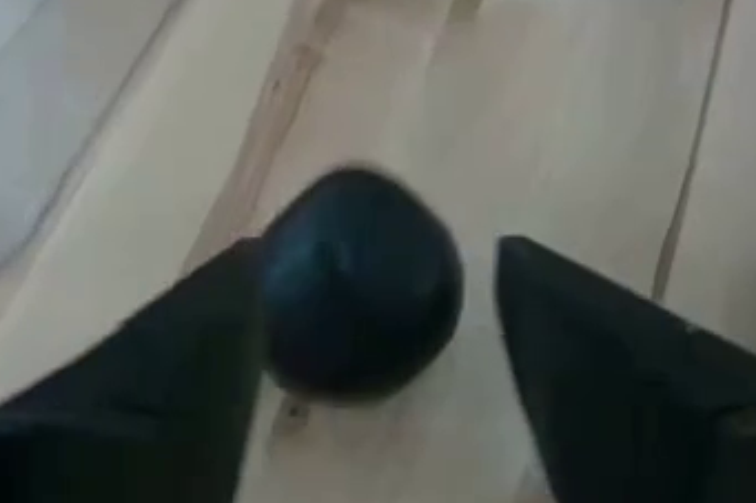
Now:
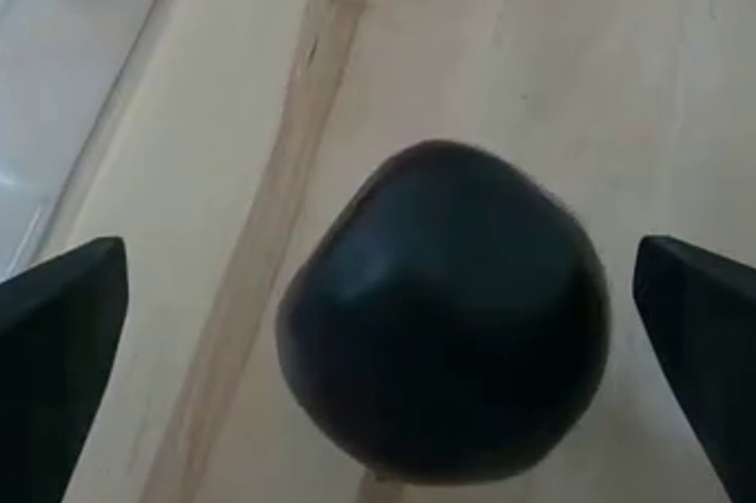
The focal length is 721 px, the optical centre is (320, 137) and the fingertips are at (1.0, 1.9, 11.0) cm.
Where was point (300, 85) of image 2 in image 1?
[265, 108]
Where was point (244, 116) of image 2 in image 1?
[219, 129]
